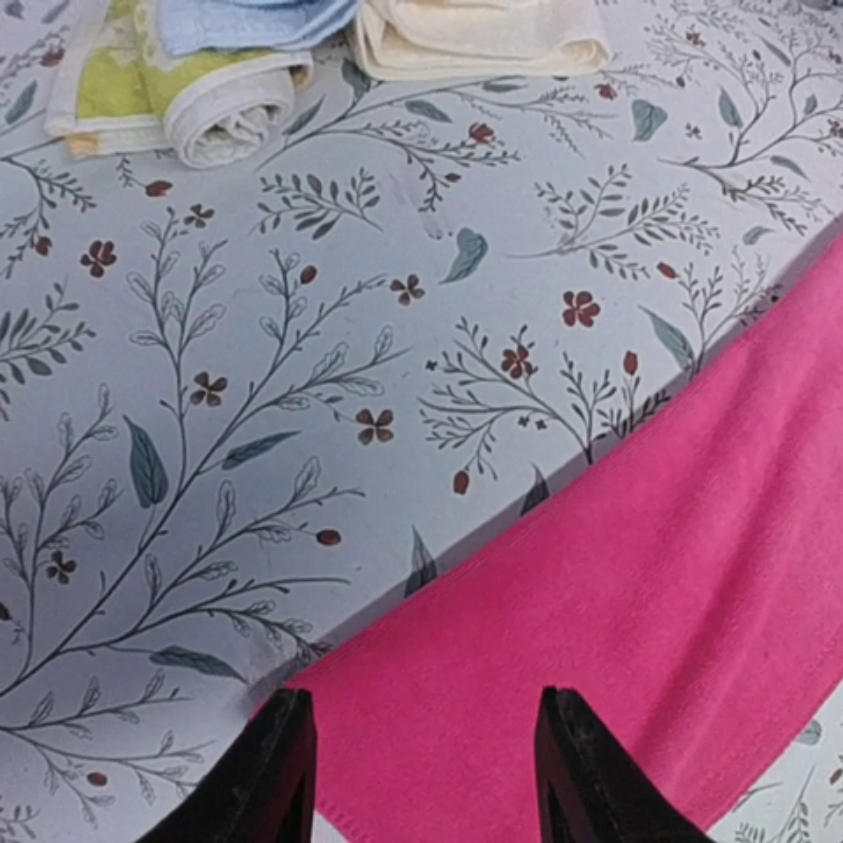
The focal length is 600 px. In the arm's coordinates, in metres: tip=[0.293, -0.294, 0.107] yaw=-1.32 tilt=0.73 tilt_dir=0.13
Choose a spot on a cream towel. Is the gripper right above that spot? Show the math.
Cream towel: at (404, 39)
Where the gripper would land: (395, 649)
Offset right in the image: about -0.001 m
Offset up in the image: about 0.253 m
Image right, in the arm's axes = (cos(yaw), sin(yaw)) = (cos(-1.32), sin(-1.32)) = (0.248, -0.969)
Image up, in the arm's axes = (-sin(yaw), cos(yaw)) = (0.969, 0.248)
Move = offset right * image right + offset up * image up = -0.001 * (0.248, -0.969) + 0.253 * (0.969, 0.248) = (0.245, 0.064) m
Goal = tip + move = (0.293, -0.294) + (0.245, 0.064) = (0.538, -0.230) m
Distance to move = sqrt(0.245^2 + 0.064^2) = 0.253 m
Lined up (within 0.02 m)? 0.253 >= 0.02, so no
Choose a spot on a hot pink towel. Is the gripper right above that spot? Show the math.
Hot pink towel: at (705, 583)
Where the gripper would land: (395, 649)
Offset right in the image: about 0.115 m
Offset up in the image: about 0.017 m
Image right, in the arm's axes = (cos(yaw), sin(yaw)) = (cos(-1.32), sin(-1.32)) = (0.248, -0.969)
Image up, in the arm's axes = (-sin(yaw), cos(yaw)) = (0.969, 0.248)
Move = offset right * image right + offset up * image up = 0.115 * (0.248, -0.969) + 0.017 * (0.969, 0.248) = (0.045, -0.107) m
Goal = tip + move = (0.293, -0.294) + (0.045, -0.107) = (0.338, -0.401) m
Distance to move = sqrt(0.045^2 + (-0.107)^2) = 0.116 m
Lined up (within 0.02 m)? 0.116 >= 0.02, so no
